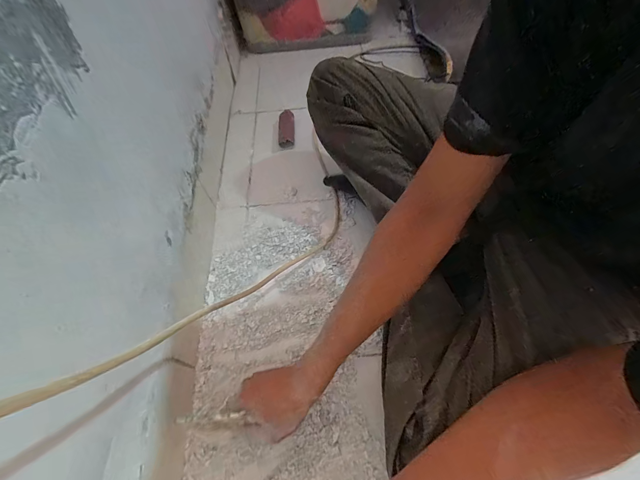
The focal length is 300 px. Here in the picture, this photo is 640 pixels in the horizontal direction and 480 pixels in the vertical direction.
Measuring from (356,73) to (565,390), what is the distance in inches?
18.36

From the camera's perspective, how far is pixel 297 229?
1.870ft

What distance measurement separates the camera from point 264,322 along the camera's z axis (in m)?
0.483

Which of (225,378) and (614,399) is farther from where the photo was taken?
(225,378)

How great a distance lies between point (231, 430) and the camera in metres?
0.373

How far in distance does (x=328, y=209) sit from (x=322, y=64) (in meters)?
0.249

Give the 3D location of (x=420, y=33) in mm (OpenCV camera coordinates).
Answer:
(291, -598, 881)

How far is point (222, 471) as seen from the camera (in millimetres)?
390

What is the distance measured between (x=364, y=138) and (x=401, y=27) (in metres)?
0.662

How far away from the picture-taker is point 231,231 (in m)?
0.574

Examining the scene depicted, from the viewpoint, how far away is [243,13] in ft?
2.682

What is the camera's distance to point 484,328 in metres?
0.345

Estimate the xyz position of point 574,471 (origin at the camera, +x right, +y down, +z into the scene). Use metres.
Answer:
(0.202, 0.184, 0.242)

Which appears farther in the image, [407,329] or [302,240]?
[302,240]

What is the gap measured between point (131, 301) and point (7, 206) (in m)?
0.147

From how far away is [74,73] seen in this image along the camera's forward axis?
273 millimetres

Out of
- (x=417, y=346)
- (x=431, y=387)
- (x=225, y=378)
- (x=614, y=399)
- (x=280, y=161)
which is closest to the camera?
(x=614, y=399)

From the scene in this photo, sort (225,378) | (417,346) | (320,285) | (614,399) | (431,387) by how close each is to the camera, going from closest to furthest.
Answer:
1. (614,399)
2. (431,387)
3. (417,346)
4. (225,378)
5. (320,285)

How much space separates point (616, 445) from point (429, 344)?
0.164 m

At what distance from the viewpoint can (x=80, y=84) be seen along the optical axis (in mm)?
280

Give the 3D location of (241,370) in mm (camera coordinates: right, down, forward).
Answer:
(-117, 194, 452)

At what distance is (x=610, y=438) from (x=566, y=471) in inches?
1.72

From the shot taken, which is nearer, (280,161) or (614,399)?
(614,399)
